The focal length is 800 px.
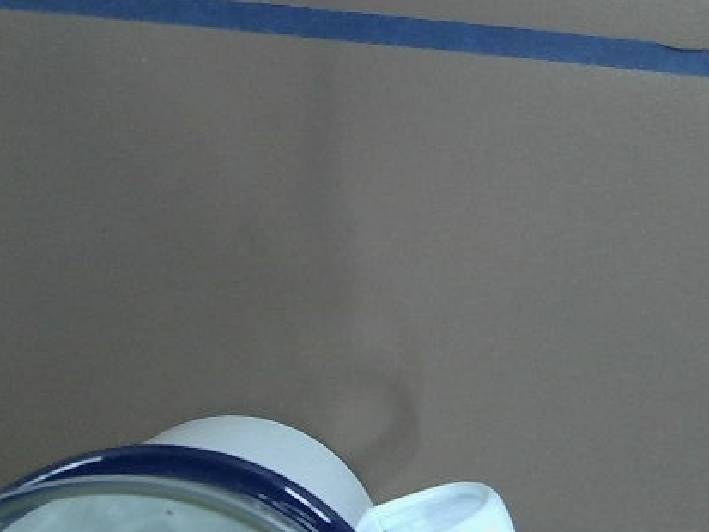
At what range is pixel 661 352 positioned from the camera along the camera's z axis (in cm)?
25.8

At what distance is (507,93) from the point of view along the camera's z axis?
26.2 cm

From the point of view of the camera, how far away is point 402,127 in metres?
0.26

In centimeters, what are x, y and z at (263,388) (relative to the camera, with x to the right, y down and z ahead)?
(-3.0, 4.0, 26.0)

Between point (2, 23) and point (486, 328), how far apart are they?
188mm

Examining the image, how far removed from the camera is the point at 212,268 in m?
0.26

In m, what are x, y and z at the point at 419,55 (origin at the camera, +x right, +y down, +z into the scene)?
(0.021, -0.069, 0.263)

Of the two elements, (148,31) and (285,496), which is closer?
(285,496)

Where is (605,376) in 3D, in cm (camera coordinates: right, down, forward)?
(8.2, 3.6, 25.8)

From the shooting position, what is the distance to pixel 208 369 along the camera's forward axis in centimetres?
26.0

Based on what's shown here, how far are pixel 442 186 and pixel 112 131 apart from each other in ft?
0.36

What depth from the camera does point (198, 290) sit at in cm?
26.2

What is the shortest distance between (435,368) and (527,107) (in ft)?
0.30

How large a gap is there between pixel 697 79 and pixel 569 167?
0.168ft

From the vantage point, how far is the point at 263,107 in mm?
264

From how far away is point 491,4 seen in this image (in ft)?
0.86

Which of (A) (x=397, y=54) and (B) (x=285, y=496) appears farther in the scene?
(A) (x=397, y=54)

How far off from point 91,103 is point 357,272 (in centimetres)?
10.4

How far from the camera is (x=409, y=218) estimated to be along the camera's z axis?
261 millimetres

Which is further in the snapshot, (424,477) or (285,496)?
(424,477)

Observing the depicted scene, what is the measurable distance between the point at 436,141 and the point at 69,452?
0.516ft
